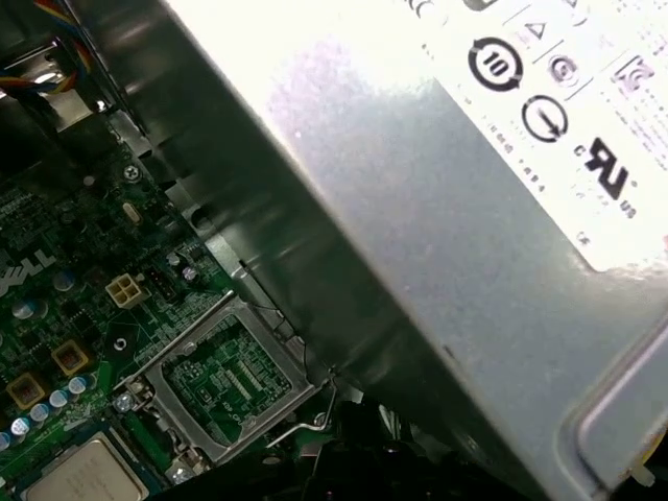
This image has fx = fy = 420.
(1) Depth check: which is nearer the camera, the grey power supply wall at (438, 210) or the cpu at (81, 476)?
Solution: grey power supply wall
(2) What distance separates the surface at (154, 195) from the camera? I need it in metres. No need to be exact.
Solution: 0.18
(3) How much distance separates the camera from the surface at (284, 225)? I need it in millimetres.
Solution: 62
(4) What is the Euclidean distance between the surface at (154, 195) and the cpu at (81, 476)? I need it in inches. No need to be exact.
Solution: 4
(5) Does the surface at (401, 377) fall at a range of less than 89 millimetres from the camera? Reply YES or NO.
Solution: YES
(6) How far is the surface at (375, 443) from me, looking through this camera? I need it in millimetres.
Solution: 113
